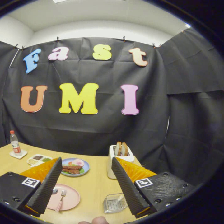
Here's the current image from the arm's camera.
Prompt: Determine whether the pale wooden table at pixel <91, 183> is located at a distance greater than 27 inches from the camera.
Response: No

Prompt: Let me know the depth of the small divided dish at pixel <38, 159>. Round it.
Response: 18 inches

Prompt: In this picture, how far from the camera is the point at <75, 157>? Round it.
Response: 25 inches

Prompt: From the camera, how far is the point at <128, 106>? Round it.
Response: 36 inches

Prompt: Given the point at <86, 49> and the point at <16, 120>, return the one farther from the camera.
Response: The point at <86, 49>

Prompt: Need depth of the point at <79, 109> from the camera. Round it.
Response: 33 inches

